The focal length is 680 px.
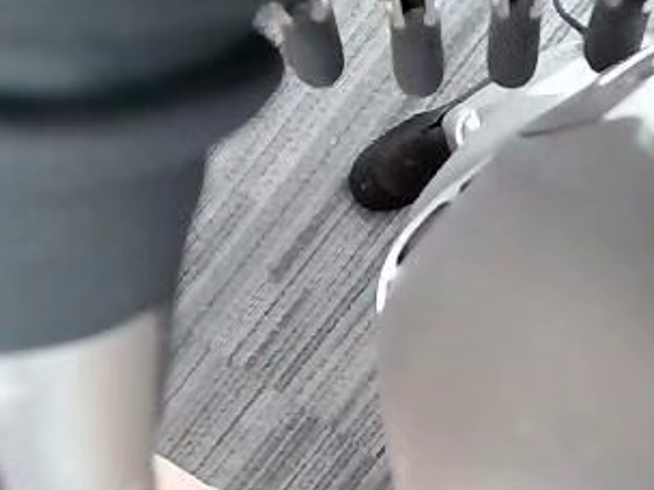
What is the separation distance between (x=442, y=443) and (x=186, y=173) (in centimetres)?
6.2

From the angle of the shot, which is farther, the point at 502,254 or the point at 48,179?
the point at 502,254

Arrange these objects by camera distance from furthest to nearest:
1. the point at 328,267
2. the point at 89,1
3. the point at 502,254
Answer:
the point at 328,267, the point at 502,254, the point at 89,1

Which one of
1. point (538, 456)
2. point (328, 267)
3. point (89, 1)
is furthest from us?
point (328, 267)

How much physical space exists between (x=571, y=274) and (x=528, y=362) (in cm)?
1.5

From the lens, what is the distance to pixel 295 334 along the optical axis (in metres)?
0.642

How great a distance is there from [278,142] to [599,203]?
1.716 ft

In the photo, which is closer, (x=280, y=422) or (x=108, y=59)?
(x=108, y=59)

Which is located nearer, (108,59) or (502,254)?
(108,59)

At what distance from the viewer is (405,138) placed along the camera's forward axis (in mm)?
574

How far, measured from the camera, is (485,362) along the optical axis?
0.338 feet

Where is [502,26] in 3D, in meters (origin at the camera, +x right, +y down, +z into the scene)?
(0.045, -0.056, 0.172)

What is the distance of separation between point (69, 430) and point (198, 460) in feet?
2.049

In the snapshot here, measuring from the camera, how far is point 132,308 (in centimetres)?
6.5

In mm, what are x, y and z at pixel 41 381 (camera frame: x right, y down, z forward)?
(-25, 12, 64)

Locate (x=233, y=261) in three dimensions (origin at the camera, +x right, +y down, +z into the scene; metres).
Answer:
(-0.084, 0.015, 0.629)

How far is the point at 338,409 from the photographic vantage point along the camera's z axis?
65.1 centimetres

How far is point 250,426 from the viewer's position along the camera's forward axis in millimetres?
651

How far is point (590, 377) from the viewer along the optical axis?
0.086 metres

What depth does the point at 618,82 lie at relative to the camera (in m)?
0.177

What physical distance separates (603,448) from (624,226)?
0.108ft

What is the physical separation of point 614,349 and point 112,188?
2.54 inches

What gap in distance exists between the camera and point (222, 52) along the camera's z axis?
0.058m
